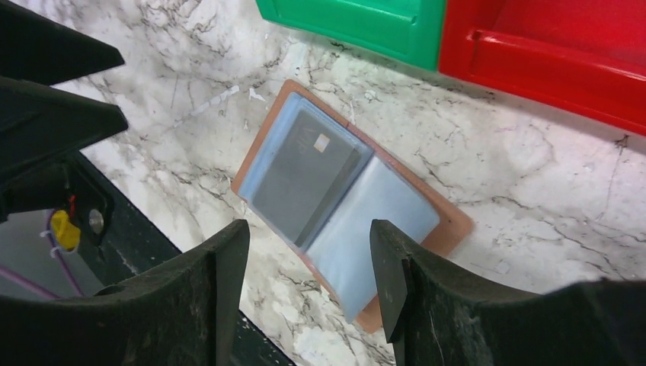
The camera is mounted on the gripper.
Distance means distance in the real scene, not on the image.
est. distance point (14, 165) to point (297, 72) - 17.0 cm
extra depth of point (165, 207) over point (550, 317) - 29.4 cm
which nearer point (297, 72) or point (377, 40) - point (377, 40)
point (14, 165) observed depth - 15.7 cm
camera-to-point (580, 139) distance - 16.2 cm
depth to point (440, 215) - 19.8 cm
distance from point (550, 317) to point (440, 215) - 16.4 cm
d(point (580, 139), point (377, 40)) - 11.4 cm
